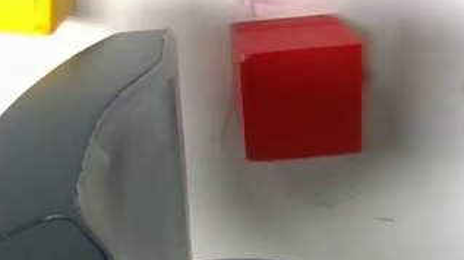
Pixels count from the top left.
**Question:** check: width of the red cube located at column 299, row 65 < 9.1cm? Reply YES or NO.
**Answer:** YES

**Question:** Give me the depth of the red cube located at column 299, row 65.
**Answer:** Looks like 8in.

